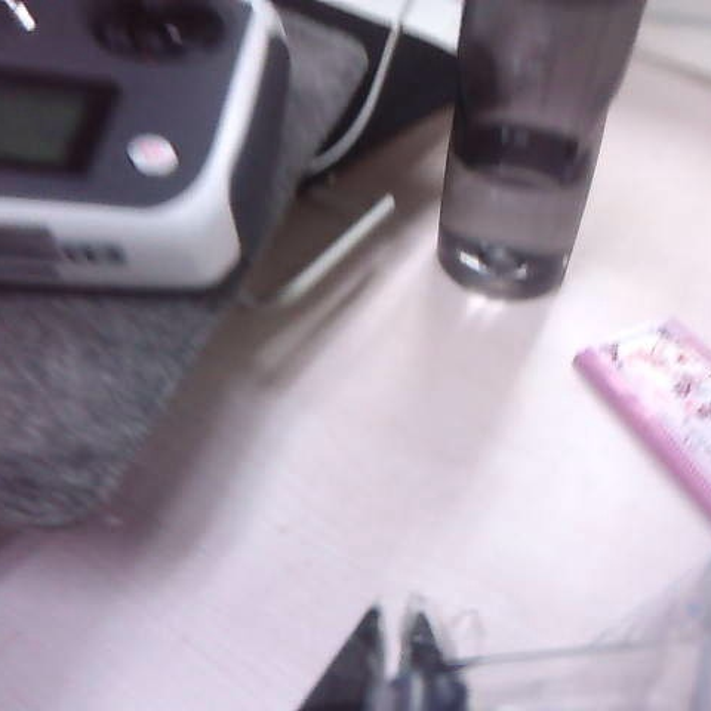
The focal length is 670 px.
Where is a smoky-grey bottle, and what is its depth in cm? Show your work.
Pixel: (526, 141)
Endpoints: (451, 136), (598, 152)
Apparent size = sqrt((598 - 451)^2 + (152 - 136)^2) = 148 px
True size: about 6.5 cm
Depth = focal length * true size / apparent size = 670 * 6.5 / 148 = 29.4 cm
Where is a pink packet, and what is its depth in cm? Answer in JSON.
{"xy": [695, 421], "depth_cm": 28.9}
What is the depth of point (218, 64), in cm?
23.5
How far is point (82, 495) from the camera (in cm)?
18.3
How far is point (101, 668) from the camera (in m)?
0.21
